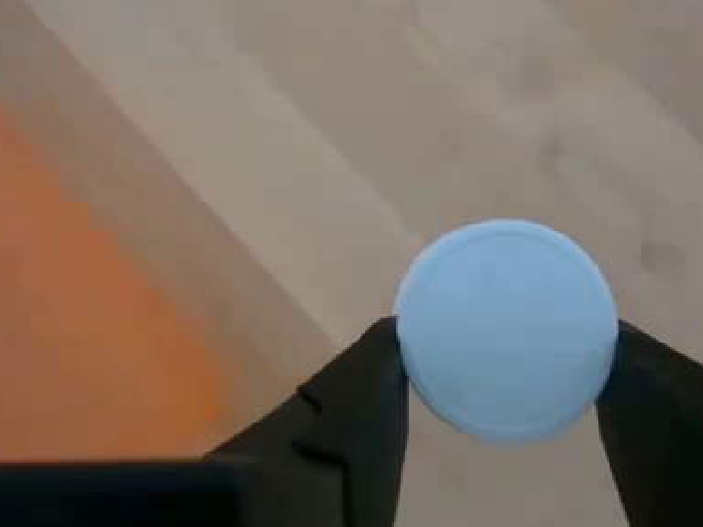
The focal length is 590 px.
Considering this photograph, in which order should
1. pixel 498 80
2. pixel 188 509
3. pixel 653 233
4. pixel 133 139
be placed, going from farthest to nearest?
pixel 133 139 → pixel 498 80 → pixel 653 233 → pixel 188 509

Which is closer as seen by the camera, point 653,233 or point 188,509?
point 188,509

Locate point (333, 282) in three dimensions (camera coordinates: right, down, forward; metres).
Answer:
(-0.006, 0.007, 0.221)

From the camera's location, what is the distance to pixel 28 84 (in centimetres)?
26.3

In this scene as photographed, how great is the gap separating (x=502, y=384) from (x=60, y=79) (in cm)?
24.0

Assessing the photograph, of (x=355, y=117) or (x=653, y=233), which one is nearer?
(x=653, y=233)

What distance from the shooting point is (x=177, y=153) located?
0.244 m

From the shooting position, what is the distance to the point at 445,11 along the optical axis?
0.761 feet

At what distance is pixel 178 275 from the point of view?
0.767ft

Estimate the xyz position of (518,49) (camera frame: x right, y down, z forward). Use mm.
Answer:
(66, -85, 223)

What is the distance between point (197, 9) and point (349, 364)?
0.218 m

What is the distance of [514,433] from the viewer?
93 mm

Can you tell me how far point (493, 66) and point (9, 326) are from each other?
21.0 centimetres

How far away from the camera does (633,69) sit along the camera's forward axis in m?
0.212

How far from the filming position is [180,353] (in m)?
0.227

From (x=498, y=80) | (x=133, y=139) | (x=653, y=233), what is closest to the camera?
(x=653, y=233)

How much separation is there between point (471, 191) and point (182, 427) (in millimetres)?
135

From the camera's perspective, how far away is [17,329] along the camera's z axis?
0.242 m

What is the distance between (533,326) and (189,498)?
68mm

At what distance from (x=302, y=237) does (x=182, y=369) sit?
64 millimetres

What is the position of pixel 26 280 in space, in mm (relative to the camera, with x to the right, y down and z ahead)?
(-122, 6, 245)

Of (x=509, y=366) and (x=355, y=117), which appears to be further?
(x=355, y=117)

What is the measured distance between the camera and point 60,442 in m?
0.230
